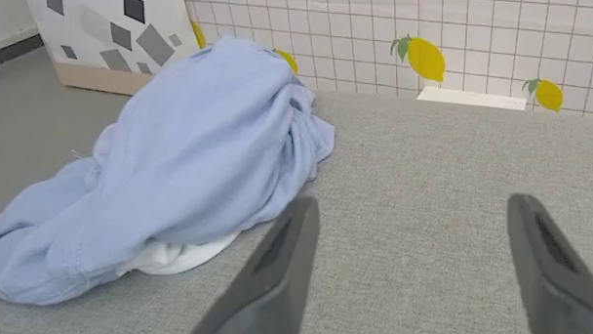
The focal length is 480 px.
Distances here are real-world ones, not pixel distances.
Distance (the point at (59, 192), the point at (52, 17))	48.0 inches
estimated depth of the point at (49, 213)	14.4 inches
distance from the point at (226, 81) to the point at (49, 213)	6.0 inches
